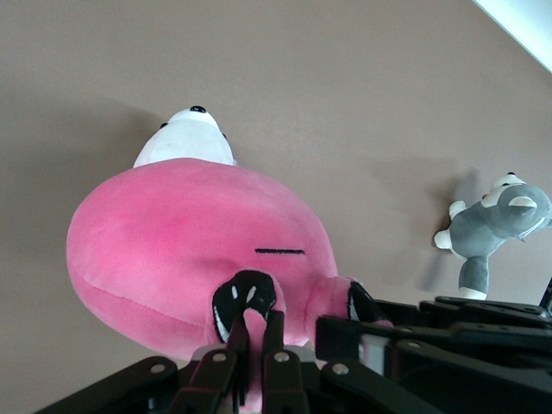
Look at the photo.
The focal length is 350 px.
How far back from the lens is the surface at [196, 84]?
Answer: Estimated at 479 mm.
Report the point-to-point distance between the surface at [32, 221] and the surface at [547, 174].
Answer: Estimated: 1086 mm.
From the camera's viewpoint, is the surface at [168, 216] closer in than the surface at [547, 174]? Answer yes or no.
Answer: Yes.
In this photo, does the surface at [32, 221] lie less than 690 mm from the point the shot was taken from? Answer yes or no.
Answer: Yes.
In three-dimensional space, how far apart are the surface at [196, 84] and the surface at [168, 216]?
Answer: It comes to 331 mm.
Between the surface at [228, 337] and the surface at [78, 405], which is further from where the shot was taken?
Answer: The surface at [228, 337].
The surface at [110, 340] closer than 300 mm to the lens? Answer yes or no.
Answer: No.
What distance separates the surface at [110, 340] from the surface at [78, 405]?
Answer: Roughly 471 mm.
